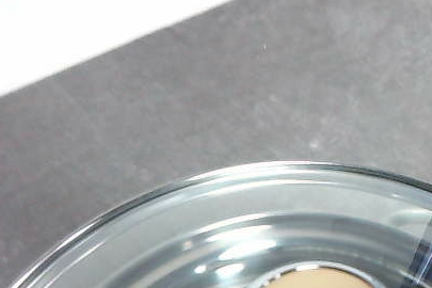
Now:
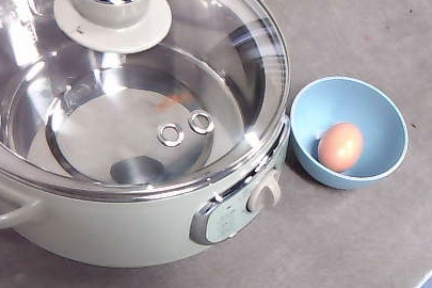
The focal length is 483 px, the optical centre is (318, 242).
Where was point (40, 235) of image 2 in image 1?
out of view
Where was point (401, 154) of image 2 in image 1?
out of view
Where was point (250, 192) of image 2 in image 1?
out of view
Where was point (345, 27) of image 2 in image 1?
out of view
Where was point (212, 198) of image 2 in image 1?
out of view
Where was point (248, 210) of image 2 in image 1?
out of view
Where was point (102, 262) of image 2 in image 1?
out of view
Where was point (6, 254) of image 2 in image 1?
out of view
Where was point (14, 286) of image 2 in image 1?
out of view
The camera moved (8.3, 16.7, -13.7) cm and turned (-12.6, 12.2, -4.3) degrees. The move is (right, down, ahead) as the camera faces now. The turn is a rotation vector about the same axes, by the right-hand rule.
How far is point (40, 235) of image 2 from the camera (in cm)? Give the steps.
Same point in image 1: out of view, so can't triangulate
Estimated depth ≈ 34.3 cm
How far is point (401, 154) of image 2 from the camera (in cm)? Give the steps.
Same point in image 1: out of view, so can't triangulate
Estimated depth ≈ 45.9 cm
